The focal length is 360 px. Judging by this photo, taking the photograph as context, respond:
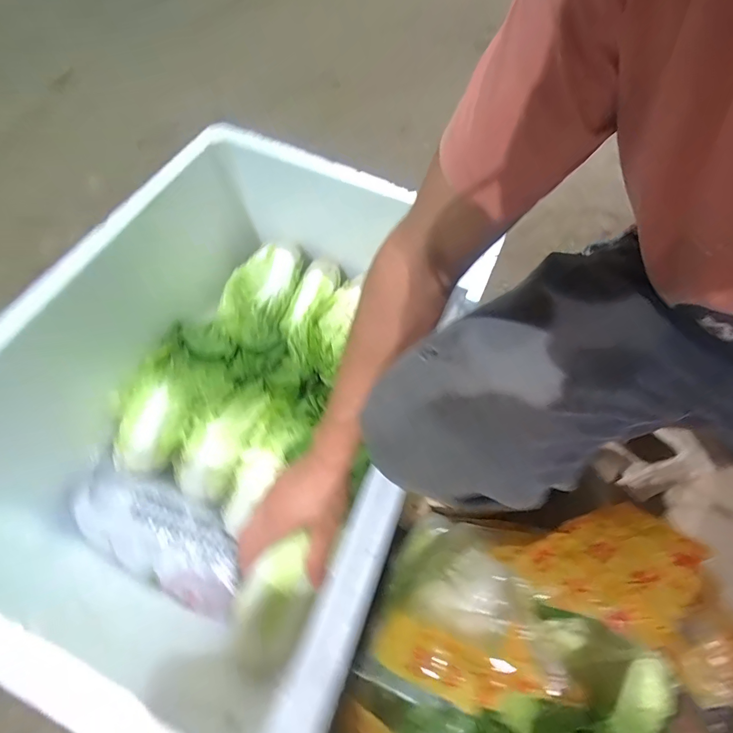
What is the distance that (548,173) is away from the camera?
241mm

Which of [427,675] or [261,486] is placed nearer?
[427,675]

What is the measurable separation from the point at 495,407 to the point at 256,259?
50.1 cm

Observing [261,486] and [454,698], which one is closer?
[454,698]

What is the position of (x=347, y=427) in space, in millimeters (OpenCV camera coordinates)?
(-20, 62, 371)

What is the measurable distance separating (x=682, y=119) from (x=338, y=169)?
0.408m

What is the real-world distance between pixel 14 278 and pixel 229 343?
1029 millimetres

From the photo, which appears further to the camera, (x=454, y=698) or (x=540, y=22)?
(x=454, y=698)

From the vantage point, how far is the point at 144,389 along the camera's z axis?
1.749ft

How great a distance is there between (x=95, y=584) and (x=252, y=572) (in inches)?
7.25

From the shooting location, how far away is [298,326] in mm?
565

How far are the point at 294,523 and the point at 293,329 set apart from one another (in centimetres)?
29.2

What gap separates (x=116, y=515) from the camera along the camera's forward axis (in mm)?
476

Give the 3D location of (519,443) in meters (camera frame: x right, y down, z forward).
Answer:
(0.093, 0.047, 0.221)

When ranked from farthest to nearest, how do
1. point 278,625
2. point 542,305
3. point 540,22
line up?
point 278,625, point 542,305, point 540,22

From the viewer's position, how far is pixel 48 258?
1.123m

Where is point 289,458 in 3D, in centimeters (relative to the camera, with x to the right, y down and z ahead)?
(-10.2, 12.2, 48.3)

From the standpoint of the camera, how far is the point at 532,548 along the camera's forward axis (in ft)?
1.252

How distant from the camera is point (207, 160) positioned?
0.473 metres

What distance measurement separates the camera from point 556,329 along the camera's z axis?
247 mm

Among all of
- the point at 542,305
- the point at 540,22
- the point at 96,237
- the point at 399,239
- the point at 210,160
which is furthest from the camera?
the point at 210,160

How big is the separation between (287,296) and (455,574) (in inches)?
17.77

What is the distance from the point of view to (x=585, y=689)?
1.260 ft
